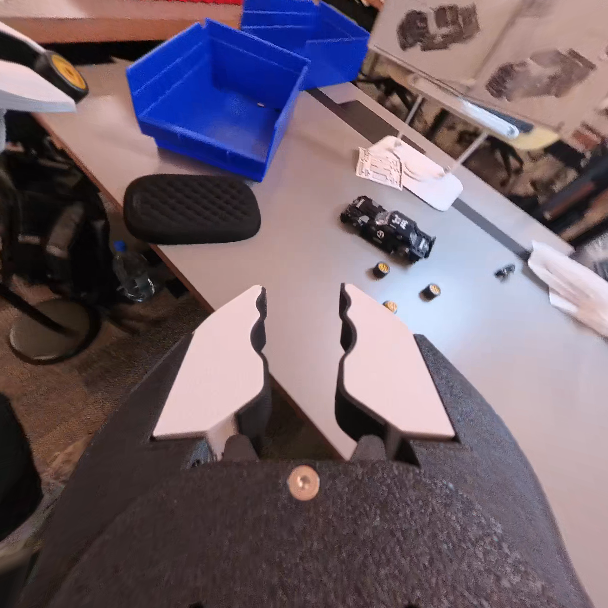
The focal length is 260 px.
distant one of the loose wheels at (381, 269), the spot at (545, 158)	the spot at (545, 158)
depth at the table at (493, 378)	37.8 cm
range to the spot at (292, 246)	40.4 cm
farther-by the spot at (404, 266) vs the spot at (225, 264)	8.7 cm
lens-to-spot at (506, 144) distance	223.4 cm
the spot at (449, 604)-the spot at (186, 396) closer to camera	the spot at (449, 604)
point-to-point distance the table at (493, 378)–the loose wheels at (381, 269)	22.9 cm
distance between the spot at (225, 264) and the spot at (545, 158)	399.3 cm
